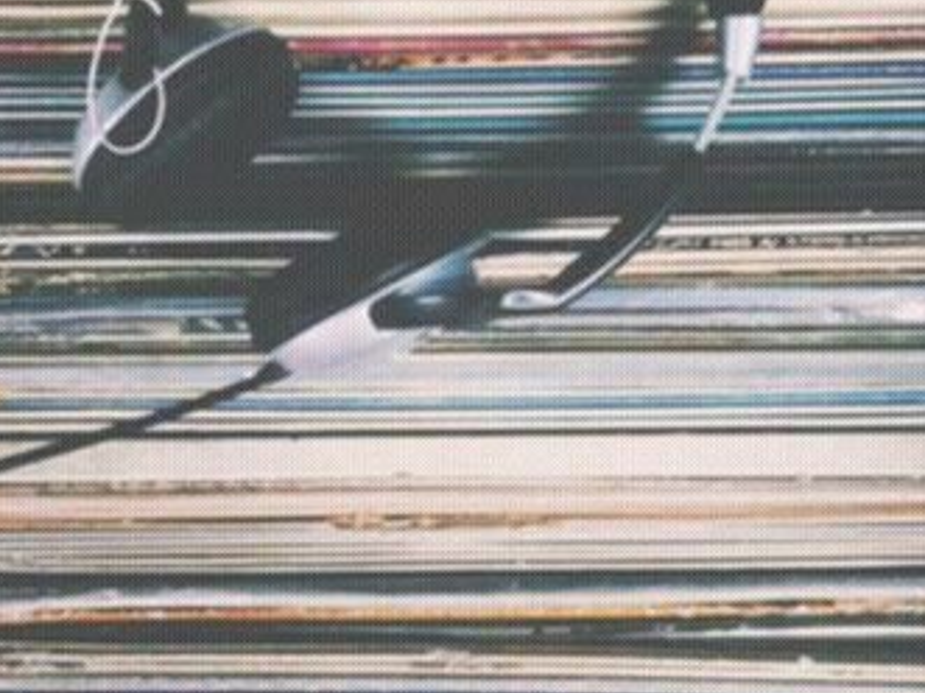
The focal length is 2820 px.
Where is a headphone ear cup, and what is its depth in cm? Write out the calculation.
Location: (185, 124)
Endpoints: (88, 208), (280, 40)
Apparent span = sqrt((280 - 88)**2 + (208 - 40)**2) = 255 px
Physical span ~ 7.1 cm
Depth = focal length * physical span / apparent span = 2820 * 7.1 / 255 = 78.5 cm
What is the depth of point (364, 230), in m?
0.81
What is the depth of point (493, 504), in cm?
82.9
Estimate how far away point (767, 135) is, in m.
0.81
